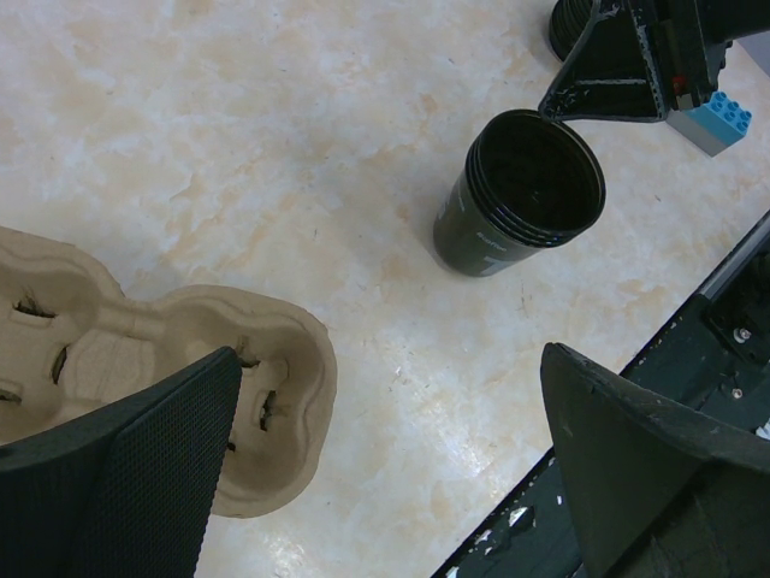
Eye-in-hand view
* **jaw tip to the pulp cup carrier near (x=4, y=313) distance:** 235 millimeters
